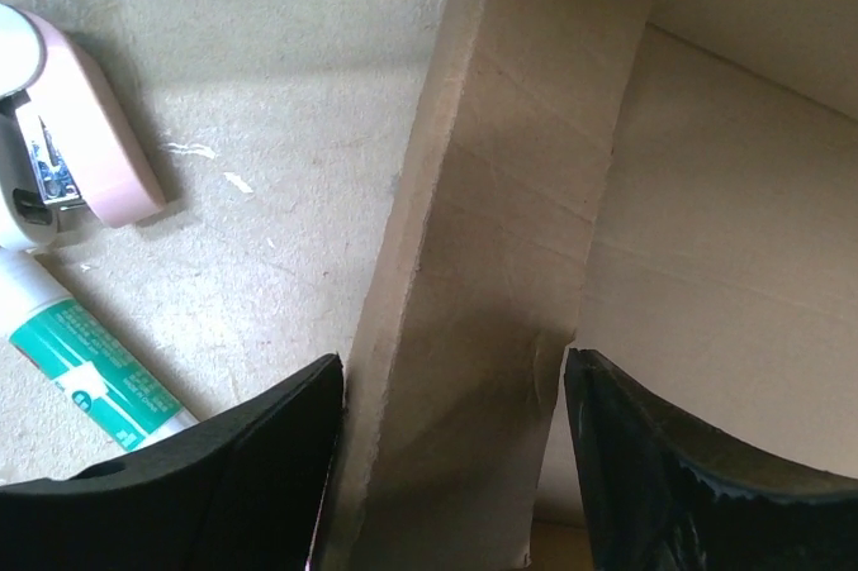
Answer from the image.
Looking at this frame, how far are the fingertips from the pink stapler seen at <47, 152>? 13.3cm
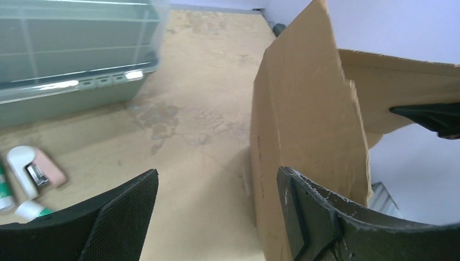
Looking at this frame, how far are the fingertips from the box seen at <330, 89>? 8.9cm
